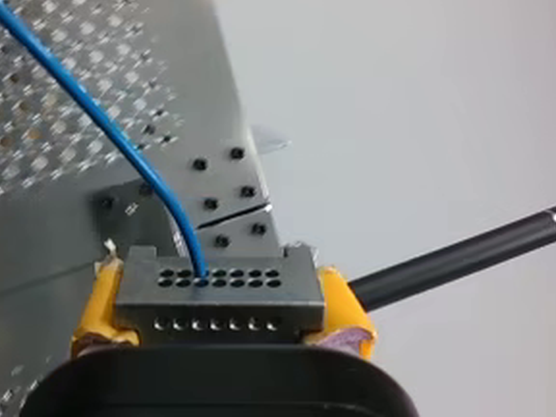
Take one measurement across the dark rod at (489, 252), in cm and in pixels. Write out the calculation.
Physical size ≈ 2.6 cm
Endpoints: (483, 234), (494, 263)
Apparent size = √((494 - 483)² + (263 - 234)²) = 31 px
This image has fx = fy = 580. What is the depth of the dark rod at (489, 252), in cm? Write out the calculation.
Distance = focal length · physical size / apparent size = 580 · 2.6 / 31 = 48.6 cm
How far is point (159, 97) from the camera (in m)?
0.421
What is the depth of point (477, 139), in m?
0.505
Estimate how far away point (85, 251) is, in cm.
42.0
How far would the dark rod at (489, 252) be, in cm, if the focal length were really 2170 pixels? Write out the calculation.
Distance = focal length · physical size / apparent size = 2170 · 2.6 / 31 = 182.0 cm
